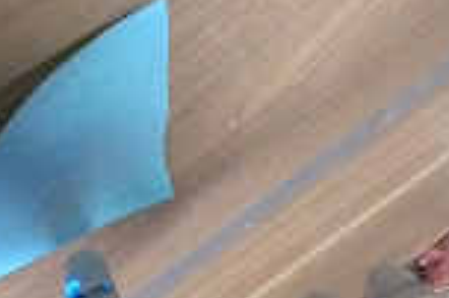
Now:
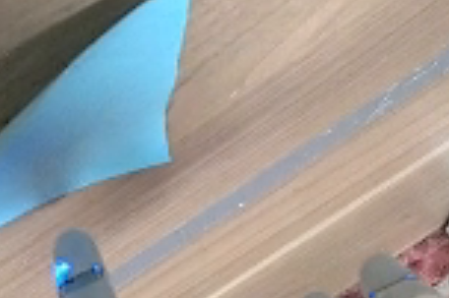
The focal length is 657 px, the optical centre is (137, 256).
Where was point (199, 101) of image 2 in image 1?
[198, 133]
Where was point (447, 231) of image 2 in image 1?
out of view
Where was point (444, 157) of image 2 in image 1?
out of view
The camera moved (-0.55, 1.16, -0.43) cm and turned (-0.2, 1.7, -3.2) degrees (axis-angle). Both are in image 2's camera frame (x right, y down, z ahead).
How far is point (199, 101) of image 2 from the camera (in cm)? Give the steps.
Match in image 1: (198, 133)
Lens distortion: small, but non-square pixels can throw off triangulation
Estimated depth ≈ 23.3 cm
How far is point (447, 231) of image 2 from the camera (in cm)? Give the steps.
Match in image 1: out of view, so can't triangulate
Estimated depth ≈ 57.3 cm
